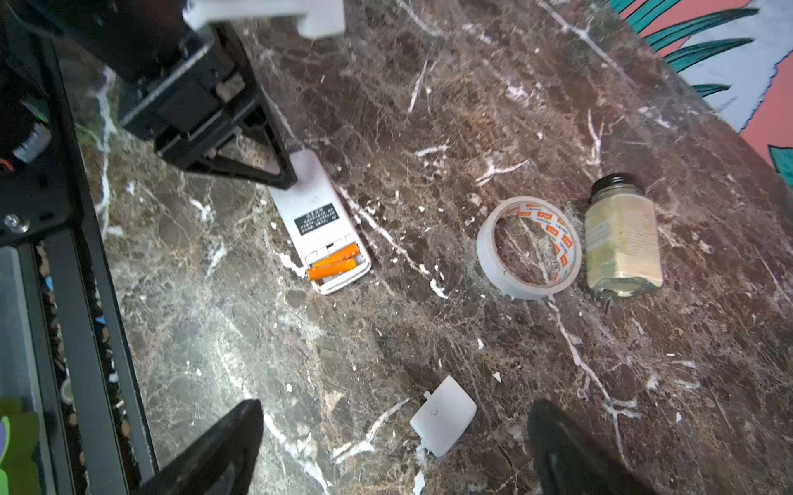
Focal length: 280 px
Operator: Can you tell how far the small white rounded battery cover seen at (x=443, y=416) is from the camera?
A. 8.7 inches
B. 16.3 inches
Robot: A. 8.7 inches
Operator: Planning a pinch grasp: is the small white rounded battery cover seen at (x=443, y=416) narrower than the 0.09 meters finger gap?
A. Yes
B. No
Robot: A. Yes
